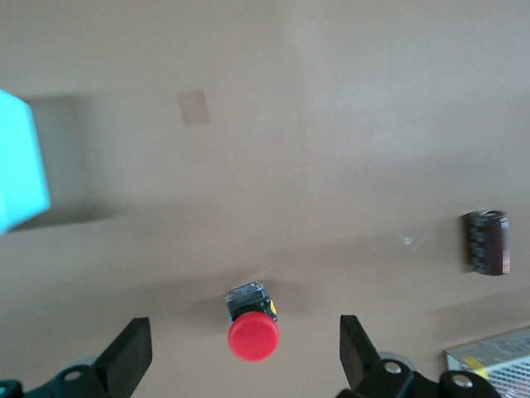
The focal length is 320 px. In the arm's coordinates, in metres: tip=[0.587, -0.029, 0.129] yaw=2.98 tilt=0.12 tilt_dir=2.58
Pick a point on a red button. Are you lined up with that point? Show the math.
Red button: at (252, 328)
Where the gripper would land: (239, 248)
Error right in the image ≈ 0.007 m
Error up in the image ≈ -0.043 m
Image right, in the arm's axes = (cos(yaw), sin(yaw)) = (cos(2.98), sin(2.98)) = (-0.987, 0.161)
Image up, in the arm's axes = (-sin(yaw), cos(yaw)) = (-0.161, -0.987)
Move = error right × image right + error up × image up = 0.007 × (-0.987, 0.161) + (-0.043) × (-0.161, -0.987) = (0.000, 0.044) m
New position = tip + move = (0.587, -0.029) + (0.000, 0.044) = (0.587, 0.015) m
Length of the move = √(0.000² + 0.044²) = 0.044 m
Lined up (within 0.02 m)? 0.044 ≥ 0.02, so no
